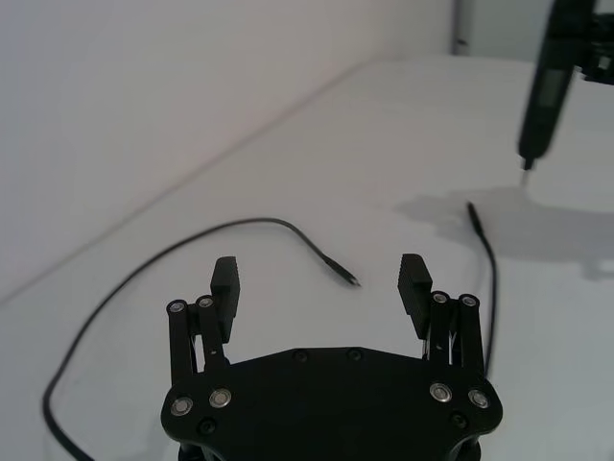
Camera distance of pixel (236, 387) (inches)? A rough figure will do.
4 inches from the camera.

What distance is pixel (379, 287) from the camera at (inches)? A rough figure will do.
It's roughly 13 inches from the lens.

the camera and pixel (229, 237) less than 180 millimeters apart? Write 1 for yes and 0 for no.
0

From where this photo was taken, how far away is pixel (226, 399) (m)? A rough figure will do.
0.10 meters or so.

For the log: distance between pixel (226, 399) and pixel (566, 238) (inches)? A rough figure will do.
approx 13 inches

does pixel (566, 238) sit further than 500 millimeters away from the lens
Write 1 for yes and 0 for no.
0

